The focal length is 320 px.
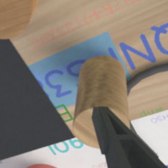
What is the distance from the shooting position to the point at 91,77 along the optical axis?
259 millimetres

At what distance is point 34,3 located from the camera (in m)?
0.24

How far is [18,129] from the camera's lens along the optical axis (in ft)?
4.68

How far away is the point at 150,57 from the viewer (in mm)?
284

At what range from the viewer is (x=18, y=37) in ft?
0.91

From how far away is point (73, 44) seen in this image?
0.920 feet

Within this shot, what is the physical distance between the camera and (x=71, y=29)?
272 mm

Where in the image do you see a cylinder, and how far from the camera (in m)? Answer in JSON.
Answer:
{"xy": [4, 2], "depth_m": 0.227}

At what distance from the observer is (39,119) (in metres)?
1.39
